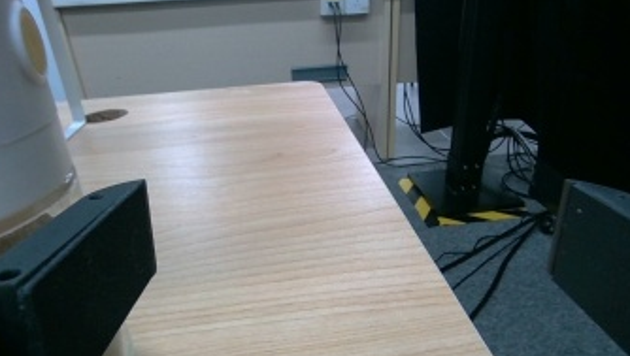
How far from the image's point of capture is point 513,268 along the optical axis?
108.0 cm

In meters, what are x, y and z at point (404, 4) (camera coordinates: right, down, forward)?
(0.316, -0.613, 1.426)

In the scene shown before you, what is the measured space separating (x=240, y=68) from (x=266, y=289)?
4.571 feet

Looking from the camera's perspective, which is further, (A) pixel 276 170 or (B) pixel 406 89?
(B) pixel 406 89

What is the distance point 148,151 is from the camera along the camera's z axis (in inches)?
10.73

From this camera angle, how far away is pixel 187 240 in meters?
0.178

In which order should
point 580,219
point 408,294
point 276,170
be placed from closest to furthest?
1. point 580,219
2. point 408,294
3. point 276,170

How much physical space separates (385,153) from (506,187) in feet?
1.599

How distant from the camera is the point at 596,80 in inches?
36.67

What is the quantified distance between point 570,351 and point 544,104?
0.615m

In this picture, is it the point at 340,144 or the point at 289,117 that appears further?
the point at 289,117

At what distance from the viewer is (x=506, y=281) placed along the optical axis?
1.039 m

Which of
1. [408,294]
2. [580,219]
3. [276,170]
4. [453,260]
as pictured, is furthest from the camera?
[453,260]

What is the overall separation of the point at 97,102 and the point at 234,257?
0.307m

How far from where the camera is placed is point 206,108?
363 millimetres

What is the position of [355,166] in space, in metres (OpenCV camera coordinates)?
(0.024, -0.007, 0.242)

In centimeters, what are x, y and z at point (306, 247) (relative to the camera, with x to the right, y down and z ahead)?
(-0.4, 2.9, 17.1)

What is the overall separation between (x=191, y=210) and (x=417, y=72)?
119.2 cm

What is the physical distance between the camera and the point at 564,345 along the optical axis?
0.864 meters

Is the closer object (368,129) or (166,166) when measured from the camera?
(166,166)

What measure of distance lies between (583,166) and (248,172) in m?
1.042

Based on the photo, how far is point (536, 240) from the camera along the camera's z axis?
1184 millimetres

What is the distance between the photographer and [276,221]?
19.0 cm
